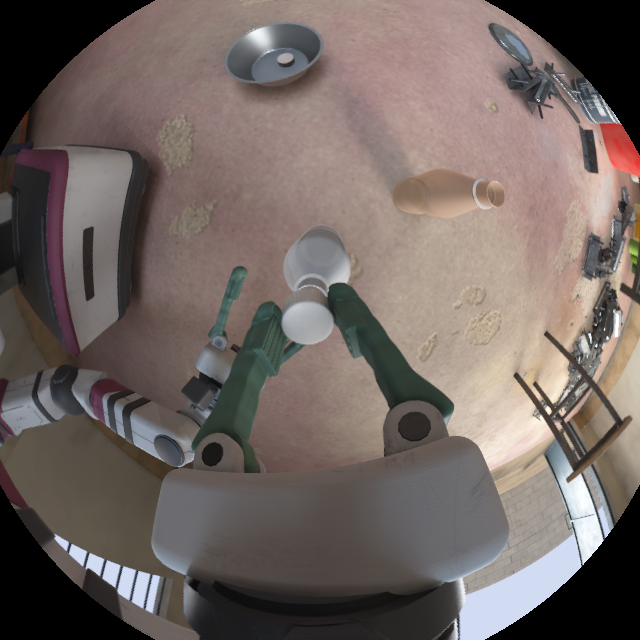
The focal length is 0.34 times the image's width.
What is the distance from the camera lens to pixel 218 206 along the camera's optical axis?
1.063 ft

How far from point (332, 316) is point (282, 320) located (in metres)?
0.028

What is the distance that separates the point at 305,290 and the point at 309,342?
0.104ft

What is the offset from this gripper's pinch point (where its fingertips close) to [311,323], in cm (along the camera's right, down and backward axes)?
(0.3, 0.6, 1.2)

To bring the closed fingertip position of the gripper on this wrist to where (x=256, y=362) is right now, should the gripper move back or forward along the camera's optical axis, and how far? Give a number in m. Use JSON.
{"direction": "back", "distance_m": 0.034}

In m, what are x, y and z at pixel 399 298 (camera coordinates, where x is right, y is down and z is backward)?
(0.154, -0.042, -0.400)

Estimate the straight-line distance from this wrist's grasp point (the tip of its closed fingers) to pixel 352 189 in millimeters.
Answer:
277

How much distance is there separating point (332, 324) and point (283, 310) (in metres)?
0.029

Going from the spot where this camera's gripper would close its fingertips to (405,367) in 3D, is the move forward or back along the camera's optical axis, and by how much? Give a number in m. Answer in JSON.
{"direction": "back", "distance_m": 0.064}

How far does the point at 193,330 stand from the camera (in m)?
0.460

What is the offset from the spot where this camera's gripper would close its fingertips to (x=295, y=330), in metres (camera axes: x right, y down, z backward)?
(-0.007, 0.011, 0.010)

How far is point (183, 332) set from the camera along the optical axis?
466mm

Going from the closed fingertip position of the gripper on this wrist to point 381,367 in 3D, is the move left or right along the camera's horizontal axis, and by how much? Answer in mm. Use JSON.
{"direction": "right", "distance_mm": 30}

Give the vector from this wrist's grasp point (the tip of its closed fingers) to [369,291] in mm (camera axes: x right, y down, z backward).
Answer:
(100, -49, -261)

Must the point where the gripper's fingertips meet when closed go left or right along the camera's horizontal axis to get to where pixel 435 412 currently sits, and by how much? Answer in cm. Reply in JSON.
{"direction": "right", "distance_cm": 4.1}

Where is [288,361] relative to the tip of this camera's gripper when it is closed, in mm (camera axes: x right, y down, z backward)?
(-65, 100, -353)

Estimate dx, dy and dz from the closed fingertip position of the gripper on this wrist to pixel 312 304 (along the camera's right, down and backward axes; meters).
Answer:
(0.004, -0.004, 0.019)

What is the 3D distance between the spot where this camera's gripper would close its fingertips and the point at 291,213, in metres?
0.266

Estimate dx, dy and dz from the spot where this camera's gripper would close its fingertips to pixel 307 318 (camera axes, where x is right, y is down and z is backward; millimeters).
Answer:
(1, 4, 14)

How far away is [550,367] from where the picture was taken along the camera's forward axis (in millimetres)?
492
